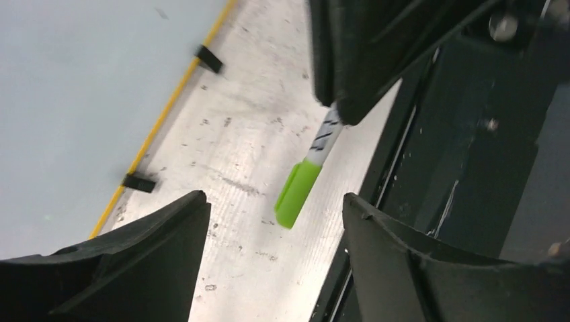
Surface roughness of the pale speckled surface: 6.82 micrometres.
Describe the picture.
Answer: A blurry close-up shows black gripper parts around a green-ended, marker-like object above a pale, speckled surface, with a yellow-edged light panel at the left.
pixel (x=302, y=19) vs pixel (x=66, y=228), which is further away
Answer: pixel (x=302, y=19)
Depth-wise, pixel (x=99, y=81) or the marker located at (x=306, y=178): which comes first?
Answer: the marker located at (x=306, y=178)
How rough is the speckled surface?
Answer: 6.82 micrometres
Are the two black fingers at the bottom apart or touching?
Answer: They are apart.
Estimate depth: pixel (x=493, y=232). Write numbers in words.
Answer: three hundred four millimetres
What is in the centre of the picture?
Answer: A green-ended marker, it seems
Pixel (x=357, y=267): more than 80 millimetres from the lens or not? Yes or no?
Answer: yes
